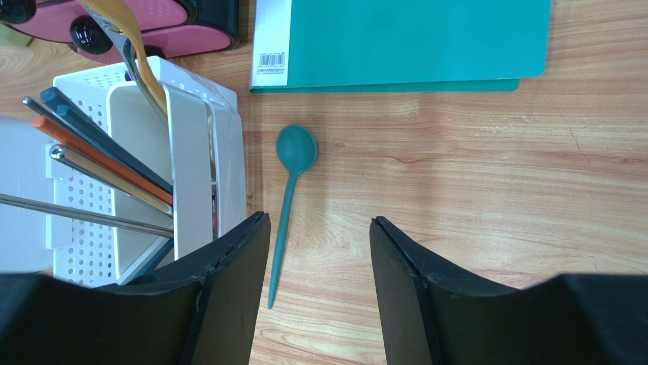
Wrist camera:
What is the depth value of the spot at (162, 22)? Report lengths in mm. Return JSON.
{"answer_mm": 274}

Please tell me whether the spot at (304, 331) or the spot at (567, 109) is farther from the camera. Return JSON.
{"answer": "spot at (304, 331)"}

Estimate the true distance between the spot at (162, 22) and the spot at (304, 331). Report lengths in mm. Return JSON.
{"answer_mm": 302}

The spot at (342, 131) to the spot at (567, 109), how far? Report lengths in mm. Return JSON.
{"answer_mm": 172}

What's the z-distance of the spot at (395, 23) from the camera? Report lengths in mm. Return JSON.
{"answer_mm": 264}

